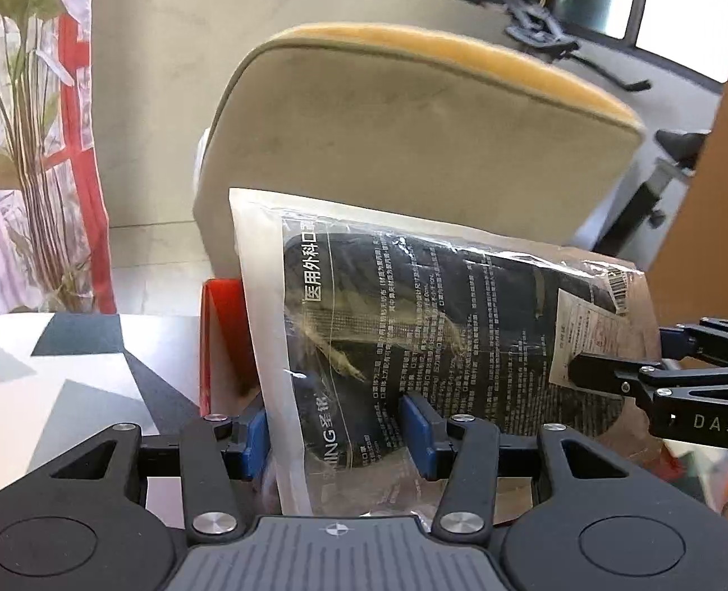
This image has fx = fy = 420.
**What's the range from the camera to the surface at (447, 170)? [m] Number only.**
0.326

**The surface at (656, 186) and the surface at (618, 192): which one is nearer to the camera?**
surface at (656, 186)

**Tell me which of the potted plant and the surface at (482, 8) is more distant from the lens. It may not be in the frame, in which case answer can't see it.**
surface at (482, 8)

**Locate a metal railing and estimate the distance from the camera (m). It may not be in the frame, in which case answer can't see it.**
can't see it

